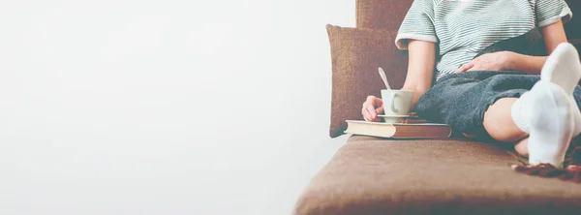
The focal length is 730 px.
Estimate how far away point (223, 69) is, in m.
3.809
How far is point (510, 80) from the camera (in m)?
2.139
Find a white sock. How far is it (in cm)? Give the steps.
Pixel: (548, 123)
Opposite edges: (547, 81), (549, 163)
Size in the image = sqrt((549 - 547)**2 + (163 - 81)**2) = 82 px
Physical size ~ 20.3 cm
Distance from the camera = focal length * physical size / size in the image = 730 * 20.3 / 82 = 180.7 cm
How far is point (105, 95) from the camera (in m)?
3.868
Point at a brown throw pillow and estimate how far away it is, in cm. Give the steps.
Pixel: (361, 70)
Opposite edges: (332, 137), (378, 29)
Size in the image = sqrt((378 - 332)**2 + (137 - 29)**2) = 117 px
Physical size ~ 46.6 cm
Distance from the camera = focal length * physical size / size in the image = 730 * 46.6 / 117 = 290.8 cm
